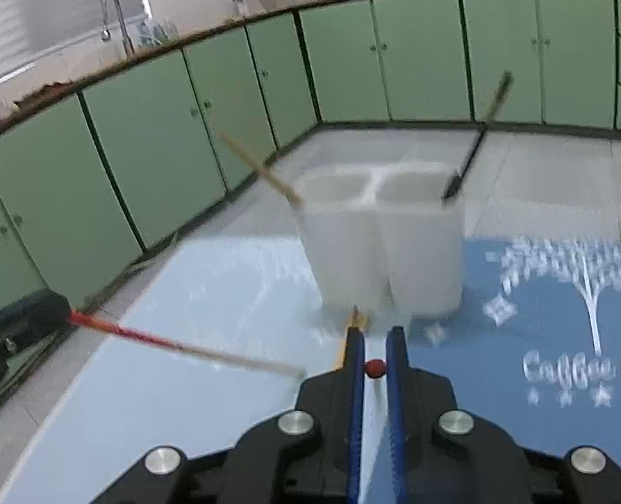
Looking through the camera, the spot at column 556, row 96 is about 165.5 centimetres away.
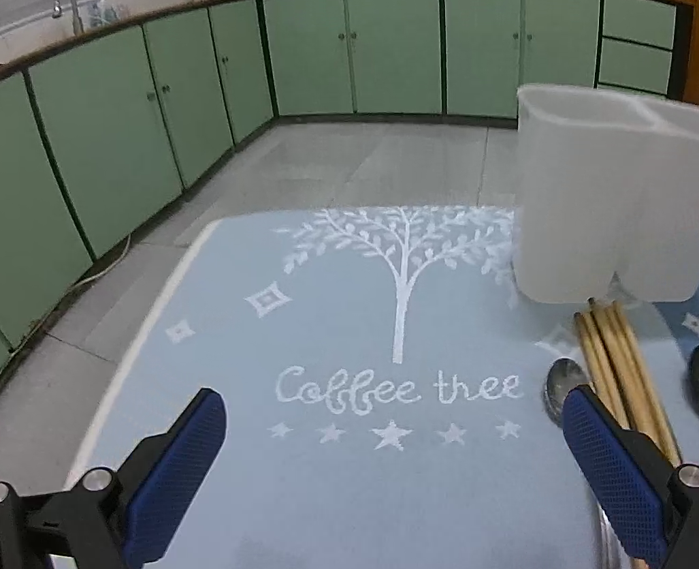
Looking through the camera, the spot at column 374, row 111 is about 200.9 centimetres away.
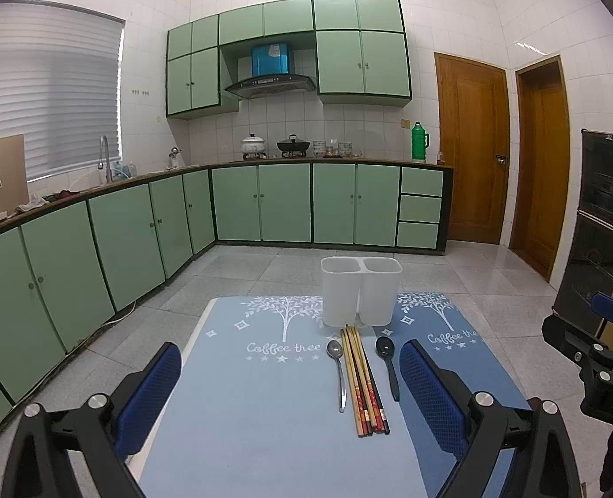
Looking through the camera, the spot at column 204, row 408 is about 32.1 centimetres away.
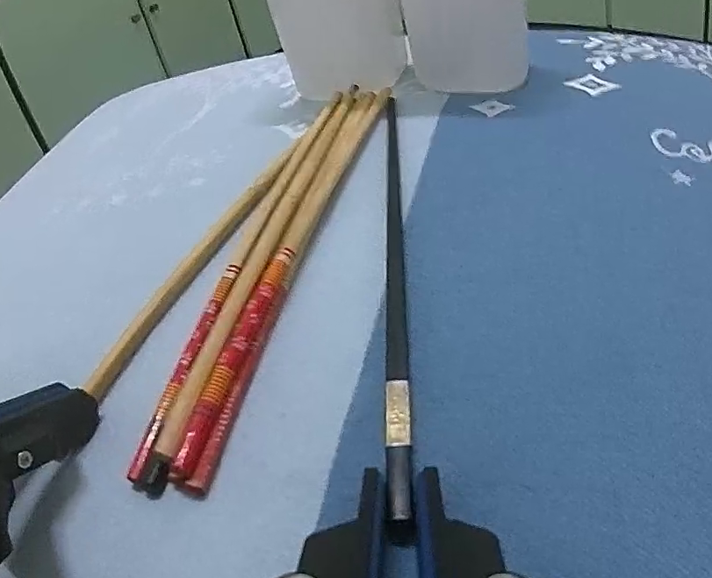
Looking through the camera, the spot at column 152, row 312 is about 19.5 centimetres away.
